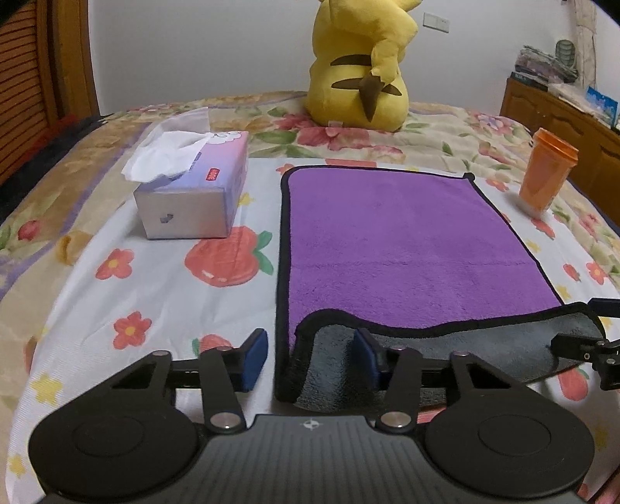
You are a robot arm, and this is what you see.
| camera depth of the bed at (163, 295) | 0.209 metres. |
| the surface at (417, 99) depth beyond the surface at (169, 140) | 1.170 metres. |
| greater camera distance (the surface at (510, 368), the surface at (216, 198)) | The surface at (216, 198). |
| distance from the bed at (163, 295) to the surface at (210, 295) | 0.041 metres. |
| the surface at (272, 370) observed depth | 0.175 metres. |
